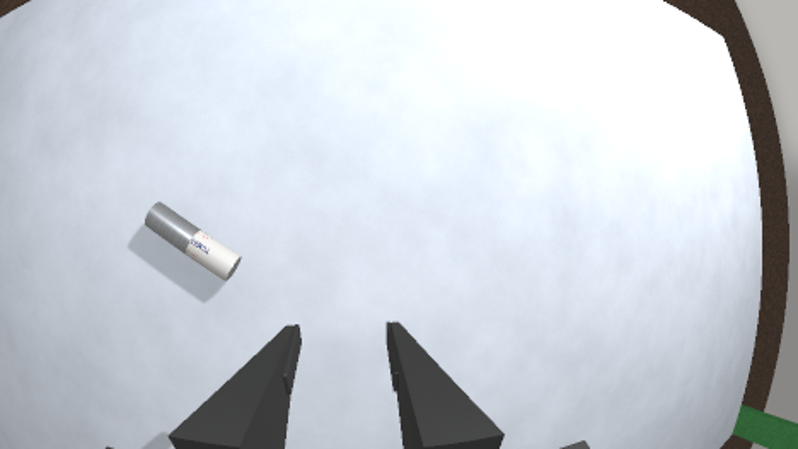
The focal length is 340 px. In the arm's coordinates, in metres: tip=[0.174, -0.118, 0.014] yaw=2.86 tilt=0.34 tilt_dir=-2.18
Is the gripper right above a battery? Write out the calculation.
Battery: pixel (191, 241)
Spot straight below the gripper: (334, 295)
Error right in the image ≈ -0.085 m
Error up in the image ≈ 0.037 m
Image right, in the arm's axes = (cos(yaw), sin(yaw)) = (cos(2.86), sin(2.86)) = (-0.961, 0.278)
Image up, in the arm's axes = (-sin(yaw), cos(yaw)) = (-0.278, -0.961)
Move = error right * image right + error up * image up = -0.085 * (-0.961, 0.278) + 0.037 * (-0.278, -0.961) = (0.071, -0.059) m
New position = tip + move = (0.174, -0.118) + (0.071, -0.059) = (0.245, -0.177) m
Length of the move = sqrt(0.071^2 + (-0.059)^2) = 0.092 m
Lined up (within 0.02 m)? 0.092 >= 0.02, so no
